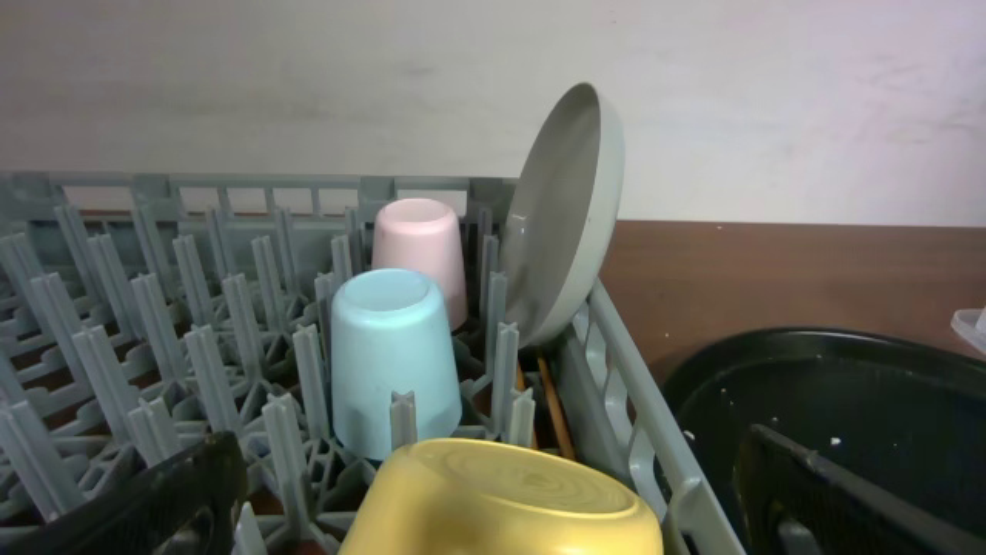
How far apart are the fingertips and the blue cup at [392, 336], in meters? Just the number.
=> 0.149
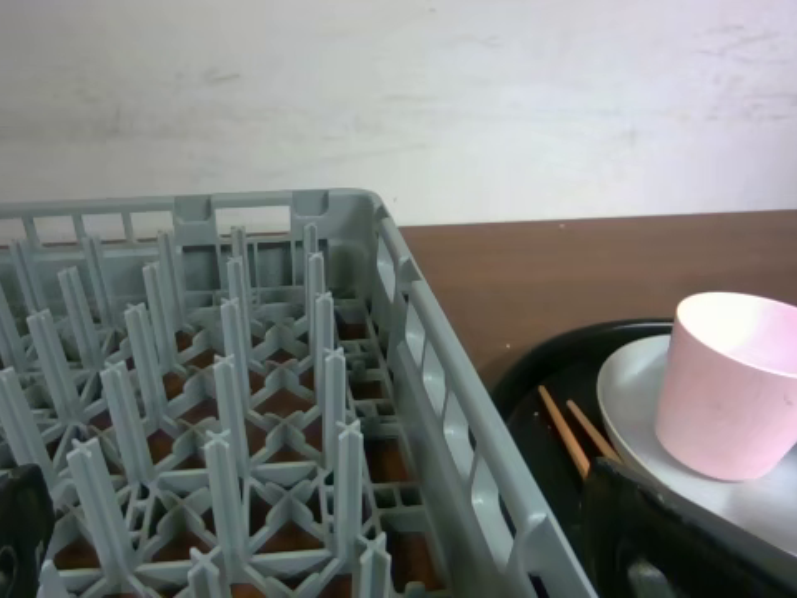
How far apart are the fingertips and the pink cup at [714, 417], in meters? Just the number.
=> 0.278
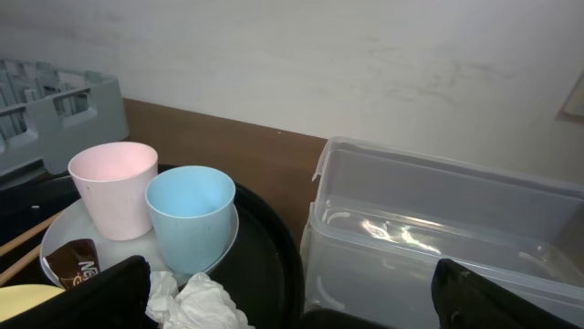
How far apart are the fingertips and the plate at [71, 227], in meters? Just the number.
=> 0.309
